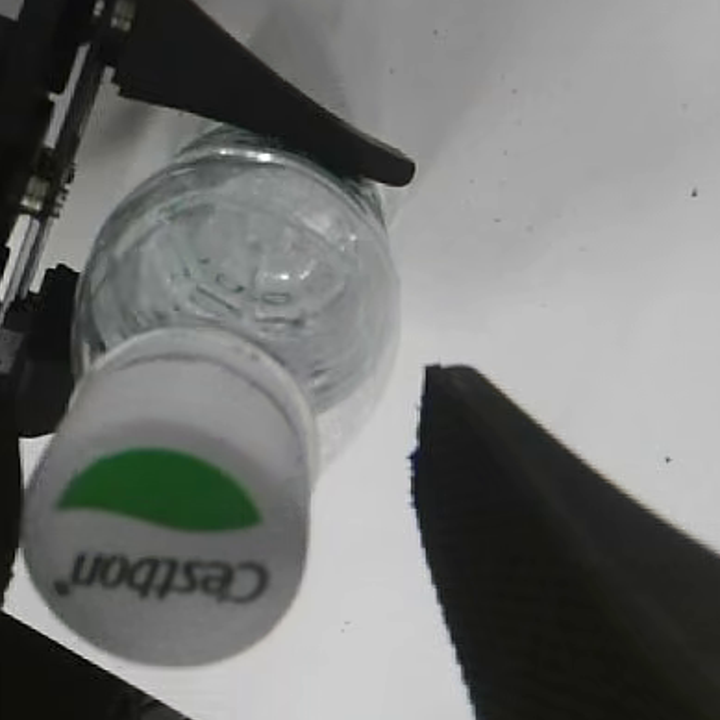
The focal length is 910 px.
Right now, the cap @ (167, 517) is 29 millimetres from the gripper tips.
